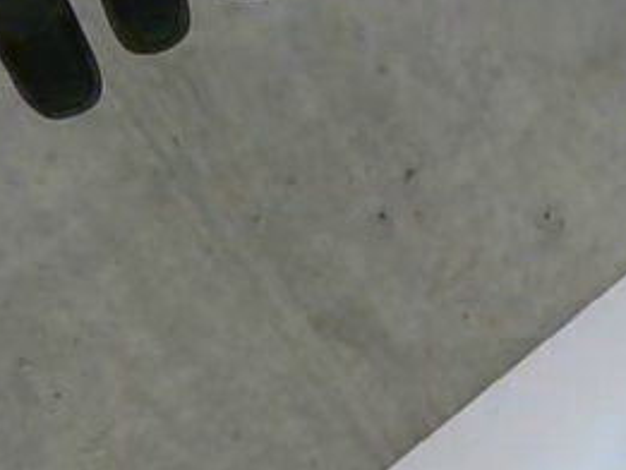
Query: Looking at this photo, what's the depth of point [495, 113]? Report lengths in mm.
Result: Roughly 726 millimeters from the viewpoint.
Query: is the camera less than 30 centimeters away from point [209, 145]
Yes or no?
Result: No
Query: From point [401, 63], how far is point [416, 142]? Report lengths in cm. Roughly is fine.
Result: Just about 6 centimeters.
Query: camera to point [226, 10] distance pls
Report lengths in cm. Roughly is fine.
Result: I'd estimate 68 centimeters.
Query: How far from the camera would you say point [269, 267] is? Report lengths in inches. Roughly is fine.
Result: I'd say 26 inches.
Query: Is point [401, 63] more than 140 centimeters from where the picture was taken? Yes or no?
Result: No
